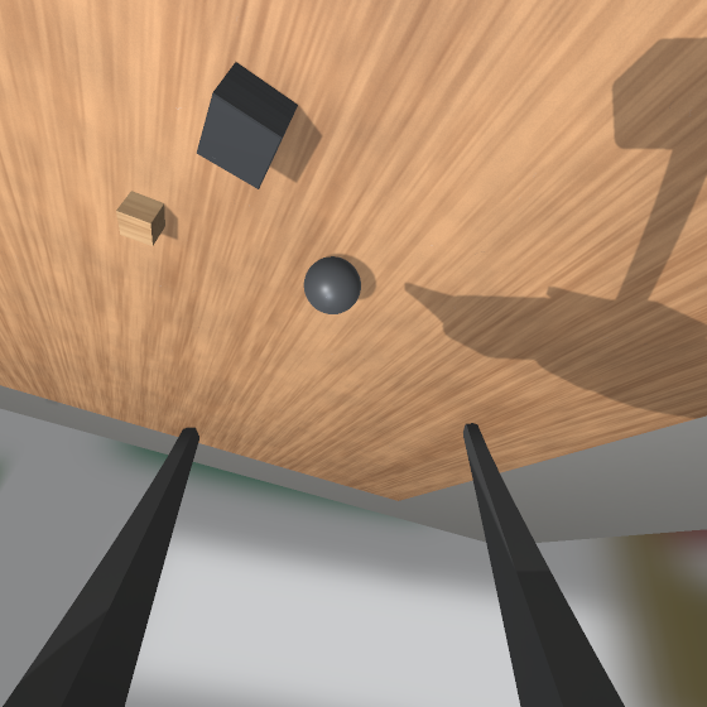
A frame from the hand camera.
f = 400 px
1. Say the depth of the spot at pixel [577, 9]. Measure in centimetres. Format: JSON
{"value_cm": 16.6}
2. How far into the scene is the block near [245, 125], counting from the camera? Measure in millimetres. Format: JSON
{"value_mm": 191}
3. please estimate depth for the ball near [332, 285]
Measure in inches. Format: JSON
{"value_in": 10.8}
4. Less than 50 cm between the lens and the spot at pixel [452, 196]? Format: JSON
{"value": true}
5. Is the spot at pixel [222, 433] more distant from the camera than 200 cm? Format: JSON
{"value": false}
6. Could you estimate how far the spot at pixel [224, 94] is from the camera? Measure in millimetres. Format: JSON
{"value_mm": 185}
